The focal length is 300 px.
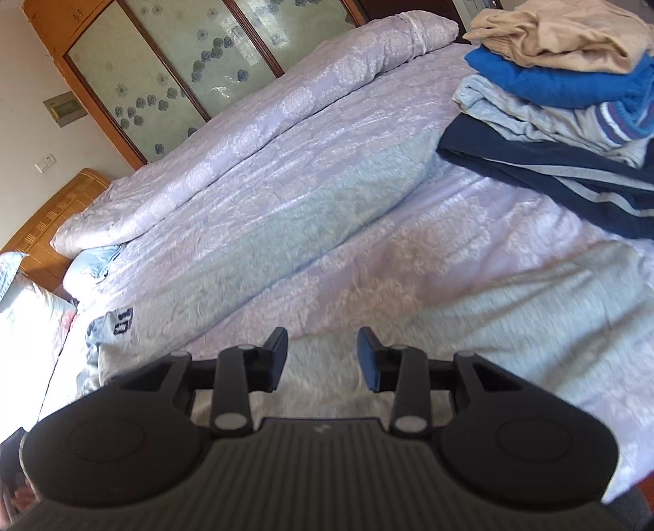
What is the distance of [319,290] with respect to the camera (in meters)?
0.32

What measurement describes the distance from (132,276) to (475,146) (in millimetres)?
851

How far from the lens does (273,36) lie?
5.601 ft

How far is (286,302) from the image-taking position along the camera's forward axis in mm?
334

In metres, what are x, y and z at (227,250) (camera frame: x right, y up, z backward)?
(-0.161, 0.019, -0.510)

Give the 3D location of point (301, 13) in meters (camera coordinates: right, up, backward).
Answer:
(-0.134, 1.741, -1.612)

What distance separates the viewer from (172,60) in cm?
170.4

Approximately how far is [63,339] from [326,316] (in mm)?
1059

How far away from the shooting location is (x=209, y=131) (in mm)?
1268

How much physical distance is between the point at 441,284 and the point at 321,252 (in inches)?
6.32

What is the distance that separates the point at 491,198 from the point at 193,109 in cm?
232.2

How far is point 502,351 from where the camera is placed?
0.18m

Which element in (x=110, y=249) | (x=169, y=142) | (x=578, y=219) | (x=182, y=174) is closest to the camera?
(x=578, y=219)

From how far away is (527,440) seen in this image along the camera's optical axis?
4.3 cm

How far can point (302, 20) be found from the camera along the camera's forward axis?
5.411 ft

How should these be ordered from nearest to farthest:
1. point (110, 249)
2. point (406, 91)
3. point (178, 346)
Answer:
point (178, 346)
point (406, 91)
point (110, 249)

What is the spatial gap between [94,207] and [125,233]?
0.60m

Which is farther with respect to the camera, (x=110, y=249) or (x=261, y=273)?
(x=110, y=249)

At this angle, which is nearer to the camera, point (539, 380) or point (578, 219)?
point (539, 380)

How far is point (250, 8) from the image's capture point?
5.071 feet

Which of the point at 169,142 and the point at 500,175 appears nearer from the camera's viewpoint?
the point at 500,175

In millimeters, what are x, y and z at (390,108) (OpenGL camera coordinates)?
(154, 335, -595)

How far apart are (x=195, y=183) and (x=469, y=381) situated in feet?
3.27
